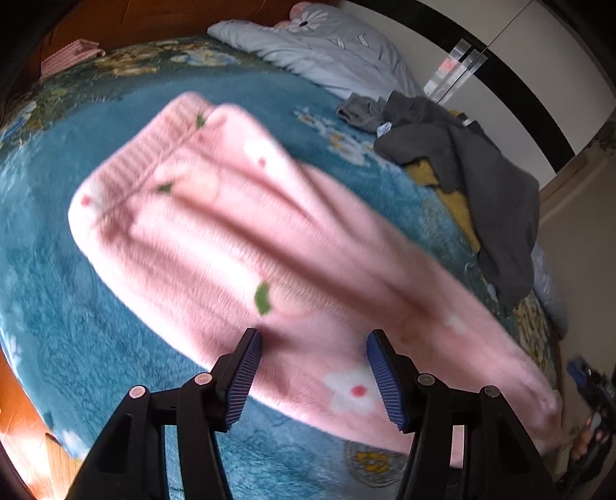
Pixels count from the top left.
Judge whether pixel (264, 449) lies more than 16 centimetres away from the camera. No.
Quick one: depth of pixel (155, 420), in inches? 2.1
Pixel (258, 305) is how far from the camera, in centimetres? 12.1
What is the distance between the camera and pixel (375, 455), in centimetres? 12.8
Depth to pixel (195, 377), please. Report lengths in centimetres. 7.1
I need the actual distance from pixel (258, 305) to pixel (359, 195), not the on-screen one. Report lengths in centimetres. 21.1
